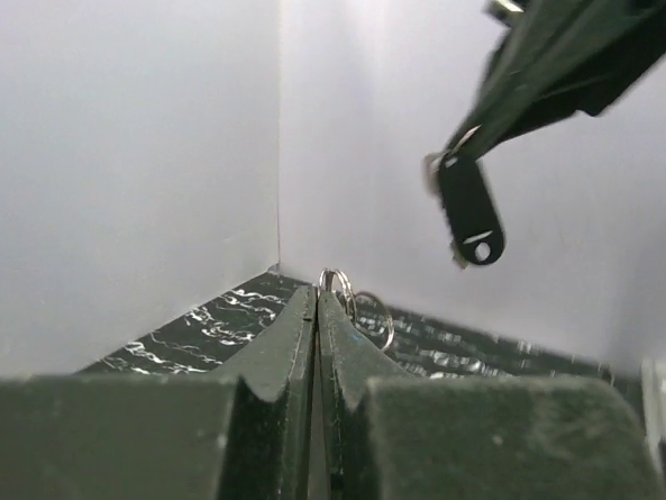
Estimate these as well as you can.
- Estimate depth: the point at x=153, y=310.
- ~77.7 centimeters.
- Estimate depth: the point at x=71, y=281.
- ~63.2 centimeters.
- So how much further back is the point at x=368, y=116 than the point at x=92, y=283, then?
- ~17.9 centimeters.
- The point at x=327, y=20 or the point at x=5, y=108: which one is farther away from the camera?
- The point at x=327, y=20.
